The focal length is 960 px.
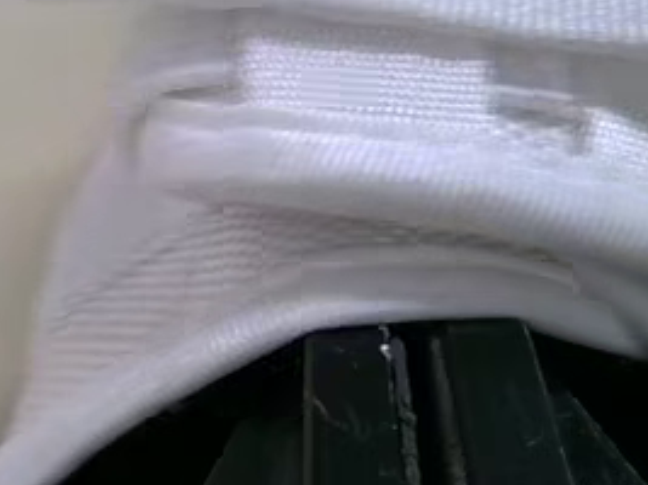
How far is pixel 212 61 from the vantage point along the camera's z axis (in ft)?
0.266

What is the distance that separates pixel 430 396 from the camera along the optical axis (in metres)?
0.071

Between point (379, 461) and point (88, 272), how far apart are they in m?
0.042

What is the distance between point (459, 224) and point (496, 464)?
21 millimetres

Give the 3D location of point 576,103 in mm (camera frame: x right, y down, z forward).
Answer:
(22, -12, 82)

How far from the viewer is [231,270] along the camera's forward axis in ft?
0.265

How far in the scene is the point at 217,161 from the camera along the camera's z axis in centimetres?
7.6

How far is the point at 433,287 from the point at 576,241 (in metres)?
0.012

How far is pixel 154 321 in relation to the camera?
0.273ft

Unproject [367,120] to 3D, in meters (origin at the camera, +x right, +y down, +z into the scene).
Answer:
(0.004, -0.010, 0.077)

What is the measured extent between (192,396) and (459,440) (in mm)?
27

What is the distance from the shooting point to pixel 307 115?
0.077 meters

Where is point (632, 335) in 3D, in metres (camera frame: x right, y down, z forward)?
(0.026, 0.008, 0.081)

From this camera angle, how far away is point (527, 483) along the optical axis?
2.48 inches

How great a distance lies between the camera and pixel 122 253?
0.091 metres

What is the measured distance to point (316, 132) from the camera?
7.6cm

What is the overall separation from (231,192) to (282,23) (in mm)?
16
